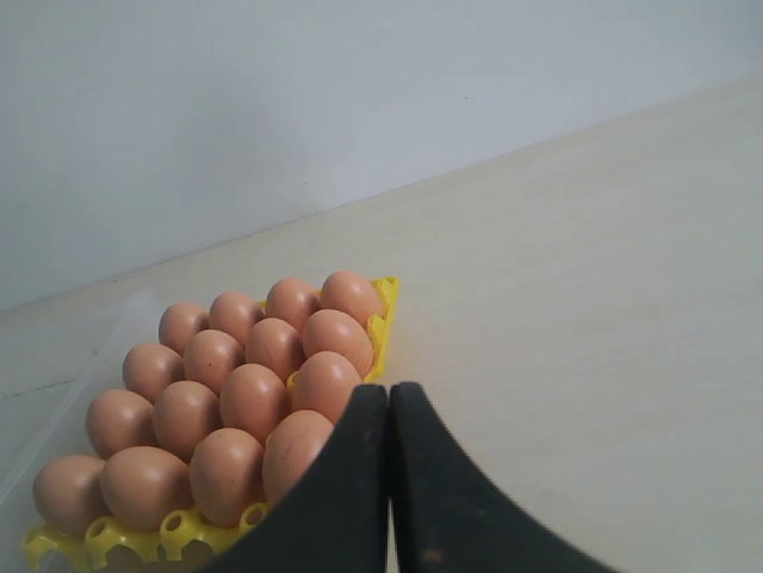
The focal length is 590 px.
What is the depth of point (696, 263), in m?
0.422
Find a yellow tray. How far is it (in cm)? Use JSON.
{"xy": [184, 525], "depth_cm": 30.8}
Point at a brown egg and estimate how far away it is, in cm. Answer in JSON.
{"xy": [67, 486], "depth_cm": 33.4}
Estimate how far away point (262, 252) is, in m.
0.670
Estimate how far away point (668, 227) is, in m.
0.469
